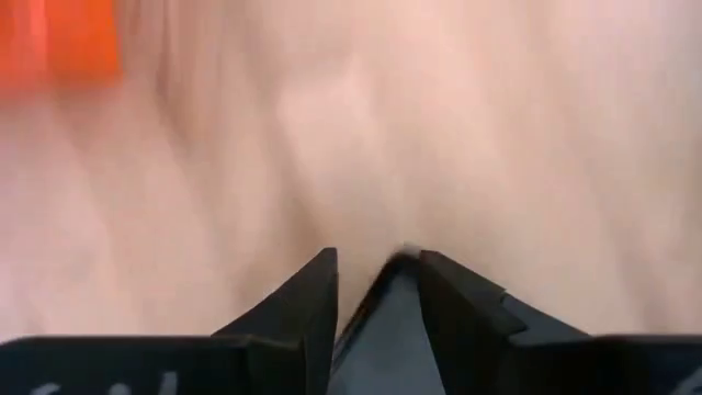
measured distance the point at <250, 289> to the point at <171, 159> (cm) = 7
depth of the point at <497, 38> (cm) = 17
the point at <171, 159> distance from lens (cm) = 17
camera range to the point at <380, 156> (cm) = 17
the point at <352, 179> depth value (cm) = 17
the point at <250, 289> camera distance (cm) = 17
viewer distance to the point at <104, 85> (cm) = 17
